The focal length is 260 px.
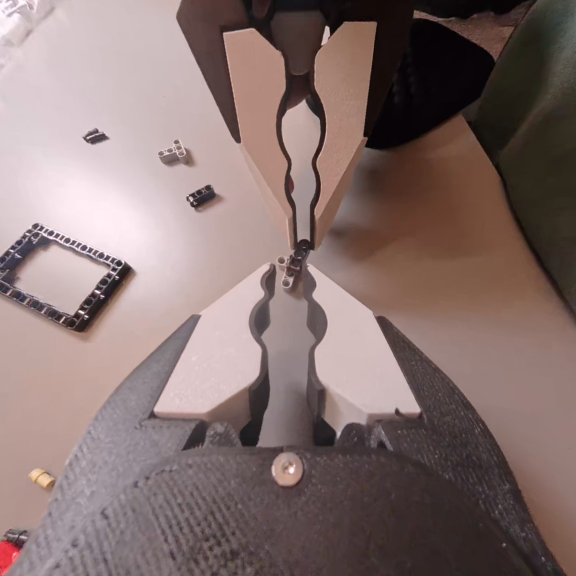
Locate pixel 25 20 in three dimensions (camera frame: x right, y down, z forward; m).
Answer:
(-0.321, -0.327, 0.326)

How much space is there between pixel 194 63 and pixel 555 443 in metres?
0.449

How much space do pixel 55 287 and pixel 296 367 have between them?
0.183 m

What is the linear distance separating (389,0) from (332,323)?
129 mm

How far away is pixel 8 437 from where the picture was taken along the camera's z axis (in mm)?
152

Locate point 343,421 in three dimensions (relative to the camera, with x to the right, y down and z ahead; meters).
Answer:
(0.015, 0.035, 0.068)

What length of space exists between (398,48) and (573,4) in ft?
0.547

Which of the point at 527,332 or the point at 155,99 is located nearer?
the point at 527,332

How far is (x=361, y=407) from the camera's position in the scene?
0.211 feet

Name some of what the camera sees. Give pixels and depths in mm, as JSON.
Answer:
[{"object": "short black beam", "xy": [201, 195], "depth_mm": 210}]

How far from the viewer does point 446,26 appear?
287 mm

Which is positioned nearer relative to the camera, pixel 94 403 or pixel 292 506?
pixel 292 506

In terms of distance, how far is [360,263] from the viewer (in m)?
0.190

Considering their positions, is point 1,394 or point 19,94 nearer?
point 1,394

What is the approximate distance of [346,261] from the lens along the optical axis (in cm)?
19.2

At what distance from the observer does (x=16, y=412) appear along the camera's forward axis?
157mm

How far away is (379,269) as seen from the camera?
0.188m

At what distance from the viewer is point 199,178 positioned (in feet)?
0.748
